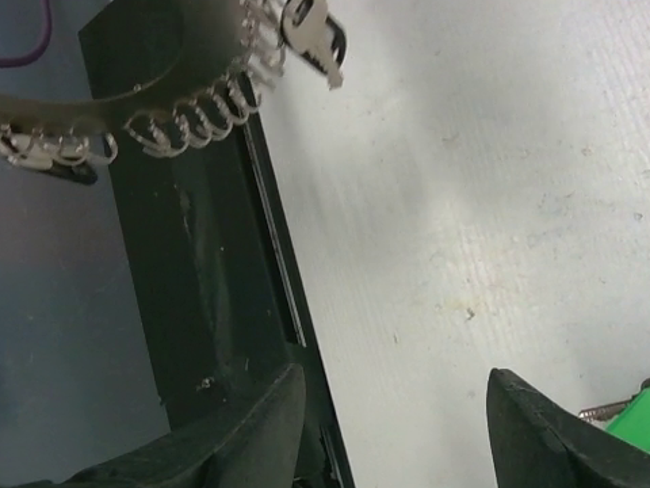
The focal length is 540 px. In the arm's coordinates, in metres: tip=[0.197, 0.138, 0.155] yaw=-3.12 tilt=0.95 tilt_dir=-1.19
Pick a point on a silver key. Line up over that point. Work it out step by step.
Silver key: pixel (309, 30)
Spot straight below the gripper: (524, 347)
Gap right in the picture ≈ -0.043 m
Gap up in the picture ≈ 0.117 m
Picture right, in the arm's axes = (cos(yaw), sin(yaw)) = (cos(-3.12), sin(-3.12)) = (-1.000, -0.022)
Picture up, in the arm's axes = (-sin(yaw), cos(yaw)) = (0.022, -1.000)
Move = gap right * picture right + gap up * picture up = -0.043 * (-1.000, -0.022) + 0.117 * (0.022, -1.000) = (0.046, -0.116) m
Goal = tip + move = (0.197, 0.138) + (0.046, -0.116) = (0.243, 0.022) m
Length of the move = sqrt(0.046^2 + (-0.116)^2) = 0.125 m
Already lined up (within 0.02 m)? 0.125 >= 0.02, so no
